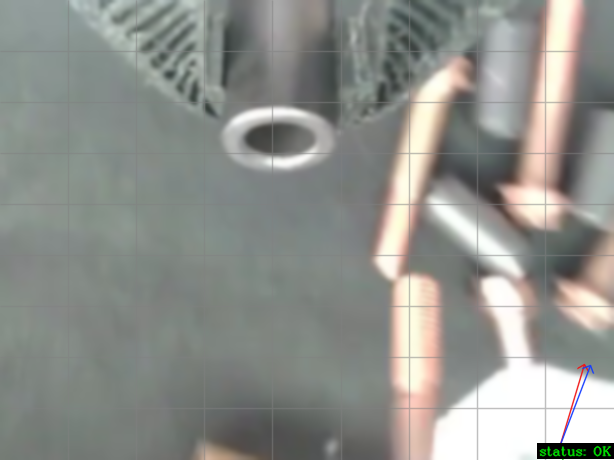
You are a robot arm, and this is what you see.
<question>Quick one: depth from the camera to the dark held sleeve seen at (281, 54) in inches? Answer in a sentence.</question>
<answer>The depth is 4.6 inches.</answer>
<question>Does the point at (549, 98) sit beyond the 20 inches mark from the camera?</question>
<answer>No.</answer>
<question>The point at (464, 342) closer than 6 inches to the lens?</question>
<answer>No.</answer>
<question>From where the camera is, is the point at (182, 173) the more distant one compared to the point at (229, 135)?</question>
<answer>Yes.</answer>
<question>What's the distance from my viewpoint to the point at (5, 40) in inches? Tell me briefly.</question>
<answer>Estimated at 9.2 inches.</answer>
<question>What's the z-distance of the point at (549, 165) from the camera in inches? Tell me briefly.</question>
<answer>About 9.4 inches from the camera.</answer>
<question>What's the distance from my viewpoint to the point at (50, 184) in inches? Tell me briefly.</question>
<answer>Close to 9.5 inches.</answer>
